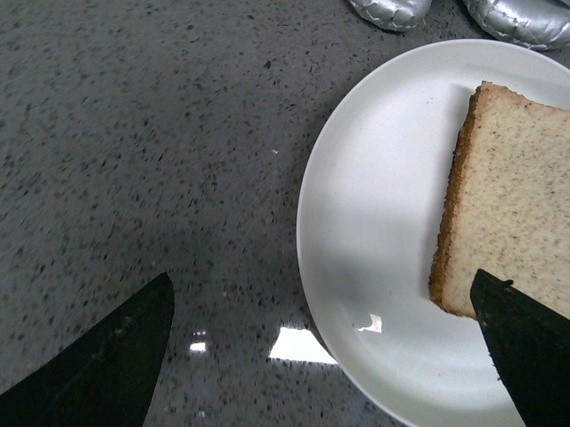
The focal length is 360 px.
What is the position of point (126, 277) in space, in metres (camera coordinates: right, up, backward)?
(-0.069, -0.026, -0.153)

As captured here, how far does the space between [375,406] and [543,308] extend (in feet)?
0.342

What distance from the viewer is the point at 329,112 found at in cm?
17.5

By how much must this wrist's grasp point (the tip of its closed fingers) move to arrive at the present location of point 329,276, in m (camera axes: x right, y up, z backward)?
(0.010, -0.008, -0.061)

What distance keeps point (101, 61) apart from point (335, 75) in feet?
0.363

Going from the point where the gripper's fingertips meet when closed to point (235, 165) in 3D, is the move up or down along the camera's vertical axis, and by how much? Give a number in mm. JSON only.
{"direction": "up", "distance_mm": 43}

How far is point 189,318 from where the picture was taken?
154mm

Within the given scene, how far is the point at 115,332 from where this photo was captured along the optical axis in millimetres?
74

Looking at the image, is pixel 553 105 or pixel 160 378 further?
pixel 553 105

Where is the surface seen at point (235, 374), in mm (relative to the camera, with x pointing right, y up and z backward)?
(-21, -68, -154)

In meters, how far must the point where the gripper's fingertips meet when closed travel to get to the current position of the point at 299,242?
0.048

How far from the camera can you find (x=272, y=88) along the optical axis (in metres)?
0.171

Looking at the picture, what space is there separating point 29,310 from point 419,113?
20.0 centimetres

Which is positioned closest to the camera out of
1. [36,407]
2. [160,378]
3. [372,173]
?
[36,407]

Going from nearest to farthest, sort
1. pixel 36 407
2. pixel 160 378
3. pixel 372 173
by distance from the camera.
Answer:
pixel 36 407
pixel 160 378
pixel 372 173

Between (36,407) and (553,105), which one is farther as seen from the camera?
(553,105)

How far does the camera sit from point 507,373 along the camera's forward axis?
0.087 m

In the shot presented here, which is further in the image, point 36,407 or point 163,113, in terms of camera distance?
point 163,113

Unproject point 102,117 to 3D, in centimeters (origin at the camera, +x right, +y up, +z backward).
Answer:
(-8.2, 4.6, -15.9)

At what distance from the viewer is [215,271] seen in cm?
15.8

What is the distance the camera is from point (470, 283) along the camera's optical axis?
15.8 cm

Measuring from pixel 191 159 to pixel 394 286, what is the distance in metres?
0.111

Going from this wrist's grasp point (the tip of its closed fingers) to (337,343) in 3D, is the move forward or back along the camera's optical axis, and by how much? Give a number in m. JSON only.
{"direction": "forward", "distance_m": 0.047}

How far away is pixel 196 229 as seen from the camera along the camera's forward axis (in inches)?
6.25

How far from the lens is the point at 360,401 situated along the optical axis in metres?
0.160

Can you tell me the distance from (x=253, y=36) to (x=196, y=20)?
0.093 ft

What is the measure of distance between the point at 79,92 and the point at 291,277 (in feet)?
0.418
